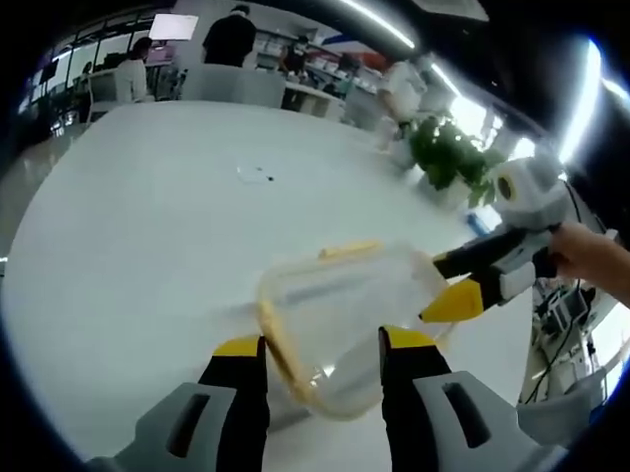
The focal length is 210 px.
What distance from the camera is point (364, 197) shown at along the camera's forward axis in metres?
0.418

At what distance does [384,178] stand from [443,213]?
0.218m

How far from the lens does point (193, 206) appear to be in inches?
9.41

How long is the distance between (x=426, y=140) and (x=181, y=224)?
65.8 centimetres

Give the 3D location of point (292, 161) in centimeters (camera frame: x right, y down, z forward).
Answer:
(-4.8, -15.5, 42.4)

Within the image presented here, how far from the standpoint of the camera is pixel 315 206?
33.1cm

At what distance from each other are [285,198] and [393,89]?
4.133 ft

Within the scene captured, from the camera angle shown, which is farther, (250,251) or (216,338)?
(250,251)

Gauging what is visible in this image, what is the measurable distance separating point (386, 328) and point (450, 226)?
0.539 metres

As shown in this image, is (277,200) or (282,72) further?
(282,72)

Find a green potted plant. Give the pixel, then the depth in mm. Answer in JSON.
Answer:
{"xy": [446, 155], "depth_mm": 515}

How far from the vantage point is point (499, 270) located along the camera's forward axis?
4.31 inches

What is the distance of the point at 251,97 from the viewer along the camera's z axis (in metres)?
0.712

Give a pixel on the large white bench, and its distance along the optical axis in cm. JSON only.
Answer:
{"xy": [146, 225], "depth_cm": 19.0}

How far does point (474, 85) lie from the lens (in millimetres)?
2890

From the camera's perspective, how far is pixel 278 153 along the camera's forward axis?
43.2 cm

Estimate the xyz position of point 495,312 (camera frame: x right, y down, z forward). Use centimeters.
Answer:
(38.0, 16.4, 30.5)

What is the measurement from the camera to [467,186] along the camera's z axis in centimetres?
51.9

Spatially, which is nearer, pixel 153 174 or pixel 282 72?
pixel 153 174
